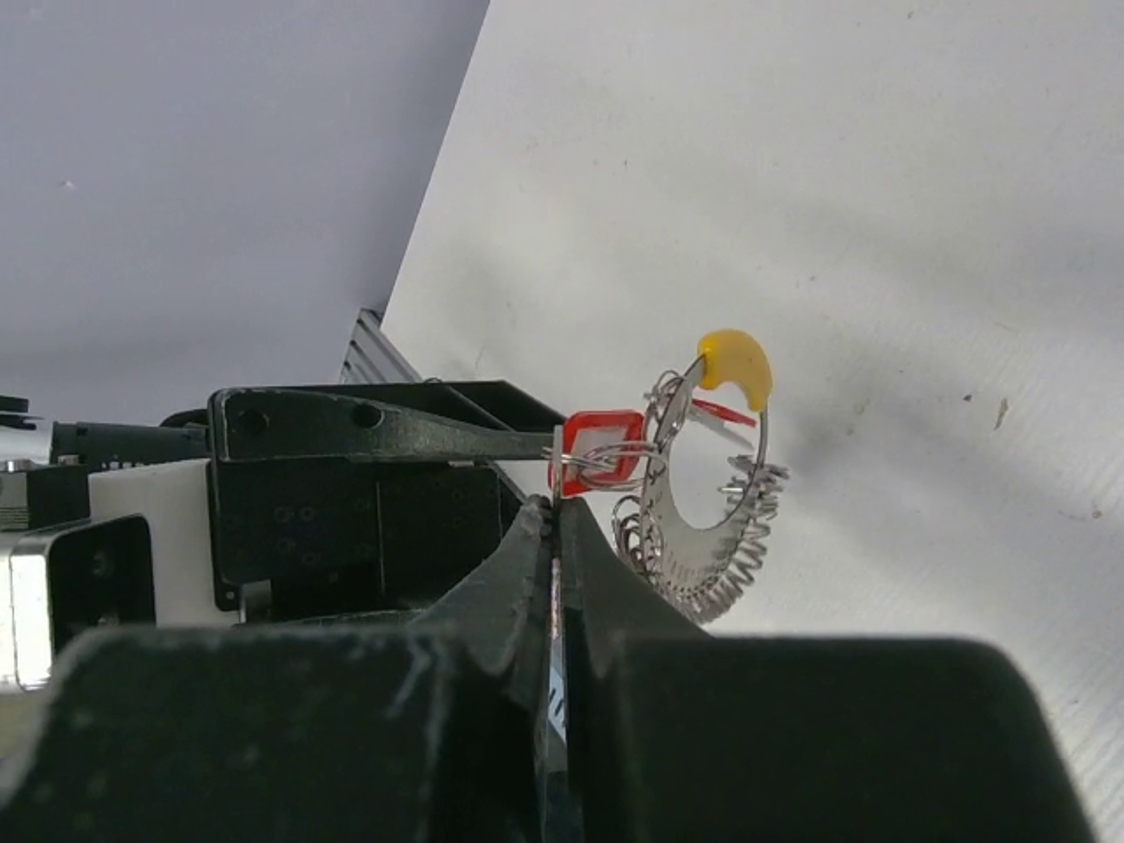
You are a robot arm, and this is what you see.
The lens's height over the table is 36 centimetres.
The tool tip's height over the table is 26 centimetres.
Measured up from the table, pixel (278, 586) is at 28 centimetres.
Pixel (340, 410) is 28 centimetres above the table.
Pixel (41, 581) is 35 centimetres above the table.
